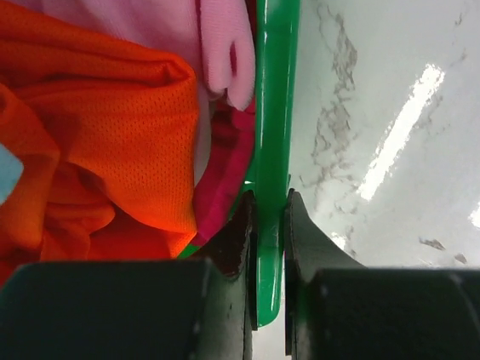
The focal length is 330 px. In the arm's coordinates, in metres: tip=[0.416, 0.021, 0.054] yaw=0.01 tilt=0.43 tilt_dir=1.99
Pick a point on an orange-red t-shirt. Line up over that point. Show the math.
Orange-red t-shirt: at (94, 121)
Spot straight below the gripper: (287, 157)
Error right in the image ~ -0.067 m
Error up in the image ~ 0.040 m
Image right, in the arm's axes = (cos(yaw), sin(yaw)) = (cos(0.01), sin(0.01)) = (1.000, 0.010)
Image up, in the arm's axes = (-sin(yaw), cos(yaw)) = (-0.010, 1.000)
Move = error right * image right + error up * image up = -0.067 * (1.000, 0.010) + 0.040 * (-0.010, 1.000) = (-0.067, 0.039) m
Target = tip + move = (0.416, 0.021) + (-0.067, 0.039) = (0.349, 0.060) m
Length of the move = sqrt((-0.067)**2 + 0.039**2) = 0.078 m
Lined up before moving (within 0.02 m)? 0.078 >= 0.02, so no
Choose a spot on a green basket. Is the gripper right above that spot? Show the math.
Green basket: at (277, 80)
Spot straight below the gripper: (287, 157)
Error right in the image ~ 0.005 m, ignoring height (the point only appears left of the landing spot because of the viewpoint)
Error up in the image ~ 0.057 m
Image right, in the arm's axes = (cos(yaw), sin(yaw)) = (cos(0.01), sin(0.01)) = (1.000, 0.010)
Image up, in the arm's axes = (-sin(yaw), cos(yaw)) = (-0.010, 1.000)
Move = error right * image right + error up * image up = 0.005 * (1.000, 0.010) + 0.057 * (-0.010, 1.000) = (0.004, 0.057) m
Target = tip + move = (0.416, 0.021) + (0.004, 0.057) = (0.420, 0.078) m
Length of the move = sqrt(0.004**2 + 0.057**2) = 0.057 m
Lined up (within 0.02 m)? 0.057 >= 0.02, so no
